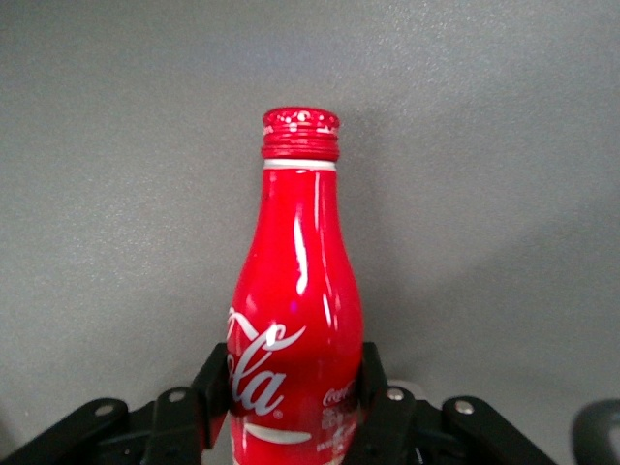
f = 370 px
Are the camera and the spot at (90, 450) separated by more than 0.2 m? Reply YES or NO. NO
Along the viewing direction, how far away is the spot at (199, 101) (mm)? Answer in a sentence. The camera is separated from the spot at (199, 101) by 164 mm.
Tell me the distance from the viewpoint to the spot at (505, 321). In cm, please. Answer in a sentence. The distance between the lens and the spot at (505, 321) is 16.5 cm.
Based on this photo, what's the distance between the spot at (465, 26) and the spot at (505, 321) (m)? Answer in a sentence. distance from the spot at (465, 26) to the spot at (505, 321) is roughly 0.127 m
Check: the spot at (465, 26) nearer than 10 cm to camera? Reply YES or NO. NO
